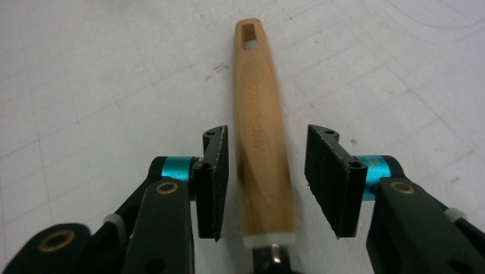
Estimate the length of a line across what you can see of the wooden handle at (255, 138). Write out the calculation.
Physical span ≈ 1.8 cm
Edges: (236, 140), (285, 135)
Span in pixels = √((285 − 236)² + (140 − 135)²) = 49 px
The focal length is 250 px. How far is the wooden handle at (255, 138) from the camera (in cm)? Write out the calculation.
Depth = focal length × physical span / span in pixels = 250 × 1.8 / 49 = 9.2 cm
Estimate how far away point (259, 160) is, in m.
0.087
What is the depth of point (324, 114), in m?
0.129
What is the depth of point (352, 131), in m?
0.124
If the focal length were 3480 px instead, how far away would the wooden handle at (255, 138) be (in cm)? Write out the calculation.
Depth = focal length × physical span / span in pixels = 3480 × 1.8 / 49 = 127.8 cm
